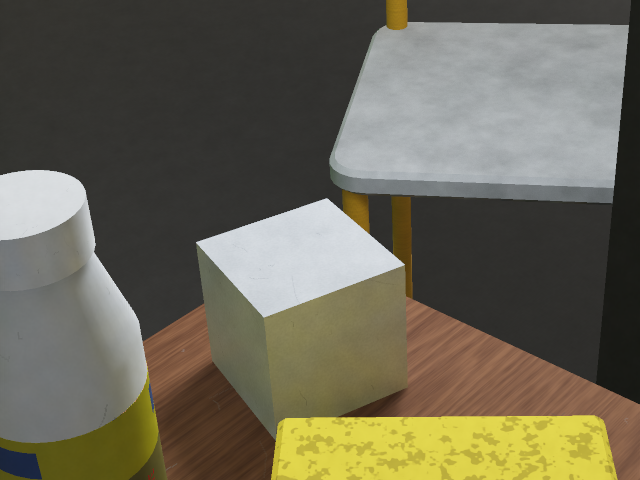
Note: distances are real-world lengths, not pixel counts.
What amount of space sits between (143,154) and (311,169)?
1.128ft

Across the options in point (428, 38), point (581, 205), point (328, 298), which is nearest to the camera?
point (328, 298)

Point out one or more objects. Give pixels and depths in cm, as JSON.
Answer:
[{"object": "cube", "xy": [305, 314], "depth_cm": 34.8}]

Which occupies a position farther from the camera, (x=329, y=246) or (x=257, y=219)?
(x=257, y=219)

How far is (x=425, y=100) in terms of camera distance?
1345 millimetres

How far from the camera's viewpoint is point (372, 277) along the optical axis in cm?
35.5

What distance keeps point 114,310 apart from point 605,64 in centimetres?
122.3

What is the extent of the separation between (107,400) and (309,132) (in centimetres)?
204.6

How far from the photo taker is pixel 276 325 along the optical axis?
0.344 metres

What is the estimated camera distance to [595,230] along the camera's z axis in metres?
1.933

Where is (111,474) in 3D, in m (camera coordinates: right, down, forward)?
(-0.050, 0.056, 0.274)

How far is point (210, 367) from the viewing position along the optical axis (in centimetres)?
40.1

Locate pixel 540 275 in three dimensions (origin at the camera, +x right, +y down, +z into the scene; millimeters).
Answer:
(351, 56, 1832)

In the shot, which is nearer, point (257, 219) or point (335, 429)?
point (335, 429)

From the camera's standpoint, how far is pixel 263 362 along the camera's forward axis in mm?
354

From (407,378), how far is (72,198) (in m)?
0.164

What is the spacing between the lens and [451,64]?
4.676 ft

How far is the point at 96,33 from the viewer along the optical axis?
2.800m
